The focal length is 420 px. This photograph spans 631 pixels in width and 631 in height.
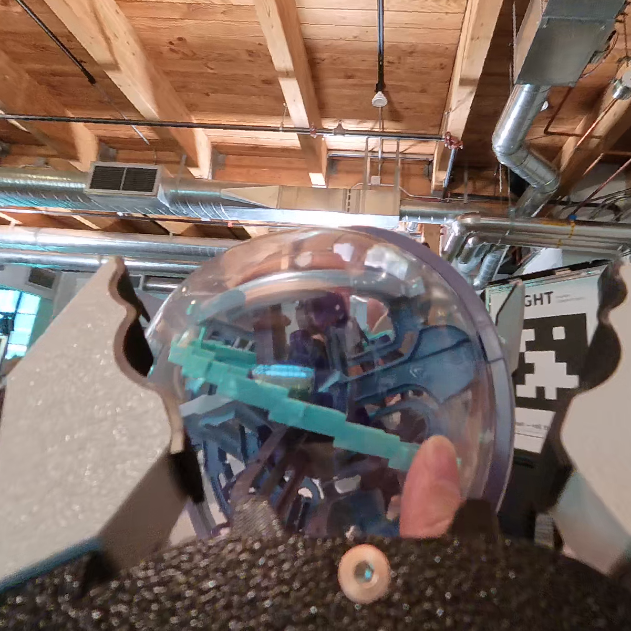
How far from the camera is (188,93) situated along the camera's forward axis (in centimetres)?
381.9

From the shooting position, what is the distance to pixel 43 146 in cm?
512.3

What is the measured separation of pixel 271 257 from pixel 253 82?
3.935 meters

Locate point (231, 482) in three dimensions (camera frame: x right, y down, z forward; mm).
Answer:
(-25, 52, 143)

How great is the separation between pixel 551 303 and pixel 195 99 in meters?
4.051

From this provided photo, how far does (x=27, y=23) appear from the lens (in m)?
3.302

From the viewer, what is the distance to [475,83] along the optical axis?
263.4cm

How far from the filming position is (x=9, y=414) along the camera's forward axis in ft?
0.272

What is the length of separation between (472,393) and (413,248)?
56 mm

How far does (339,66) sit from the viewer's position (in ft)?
10.433

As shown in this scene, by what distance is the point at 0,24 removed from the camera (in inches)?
132.52

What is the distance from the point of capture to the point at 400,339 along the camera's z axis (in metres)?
0.148

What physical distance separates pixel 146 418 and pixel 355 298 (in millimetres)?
87

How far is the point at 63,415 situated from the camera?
0.081 metres

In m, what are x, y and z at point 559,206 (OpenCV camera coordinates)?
(2.471, -1.114, 3.892)

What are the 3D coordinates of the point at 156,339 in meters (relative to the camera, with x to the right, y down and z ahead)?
(-0.055, 0.007, 0.160)
